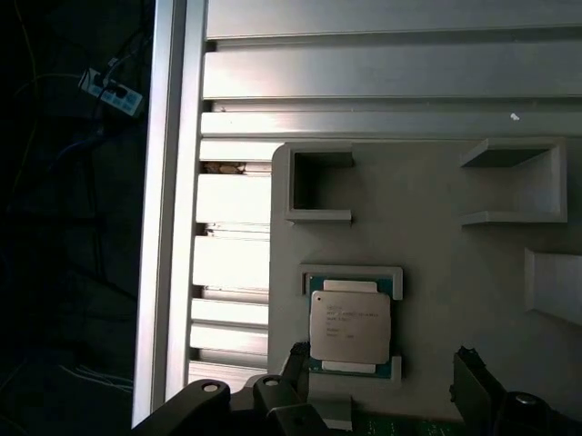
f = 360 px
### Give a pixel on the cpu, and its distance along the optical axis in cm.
350,328, 18.8 cm

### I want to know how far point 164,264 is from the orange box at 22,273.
Not in this picture.

